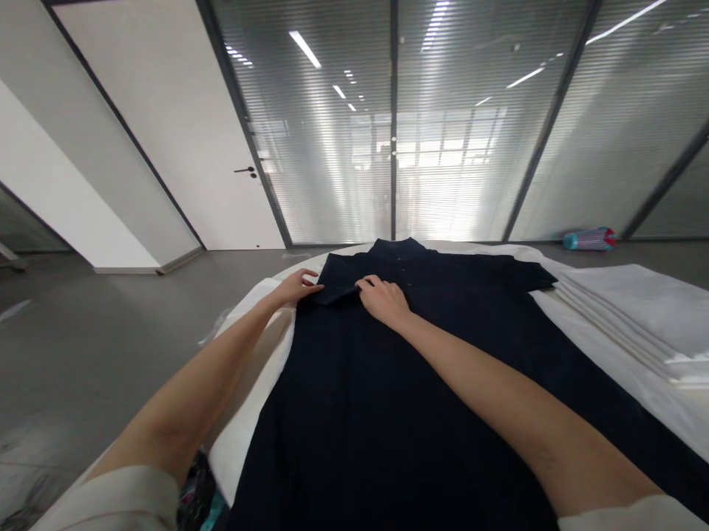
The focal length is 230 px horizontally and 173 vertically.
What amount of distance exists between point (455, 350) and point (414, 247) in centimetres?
44.0

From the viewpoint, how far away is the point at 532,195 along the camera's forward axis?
1.954 metres

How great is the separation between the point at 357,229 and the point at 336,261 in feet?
15.509

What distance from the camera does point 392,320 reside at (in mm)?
390

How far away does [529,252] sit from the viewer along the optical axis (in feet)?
1.945

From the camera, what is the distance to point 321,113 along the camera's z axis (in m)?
2.927

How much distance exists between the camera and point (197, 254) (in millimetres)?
2685

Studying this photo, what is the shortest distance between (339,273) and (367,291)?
0.489ft

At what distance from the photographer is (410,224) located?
13.267ft

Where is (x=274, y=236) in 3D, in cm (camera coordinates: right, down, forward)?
(-77.9, -37.3, 235.0)

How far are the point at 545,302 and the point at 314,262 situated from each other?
54.4 cm

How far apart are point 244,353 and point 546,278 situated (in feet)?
2.012

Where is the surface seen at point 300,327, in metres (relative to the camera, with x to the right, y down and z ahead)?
(-0.096, 0.148, 0.425)

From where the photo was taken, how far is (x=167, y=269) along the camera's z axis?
7.918 ft

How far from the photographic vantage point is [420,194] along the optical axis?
3.983 m

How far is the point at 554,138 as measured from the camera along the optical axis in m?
1.912

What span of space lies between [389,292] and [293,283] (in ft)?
0.613

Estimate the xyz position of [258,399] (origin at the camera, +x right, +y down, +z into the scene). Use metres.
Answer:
(-0.121, 0.226, 0.304)
